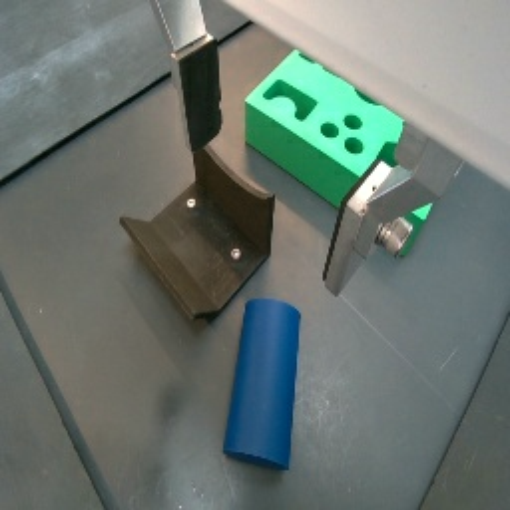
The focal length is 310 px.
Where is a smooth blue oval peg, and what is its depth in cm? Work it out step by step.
Pixel: (259, 425)
Edges: (236, 378), (293, 387)
Size in pixels = √((293 − 236)² + (387 − 378)²) = 58 px
True size ≈ 4.7 cm
Depth = focal length × true size ÷ size in pixels = 310 × 4.7 ÷ 58 = 25.1 cm
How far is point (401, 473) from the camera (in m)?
0.25
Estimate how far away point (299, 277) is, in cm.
33.3
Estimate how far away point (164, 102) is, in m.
0.46
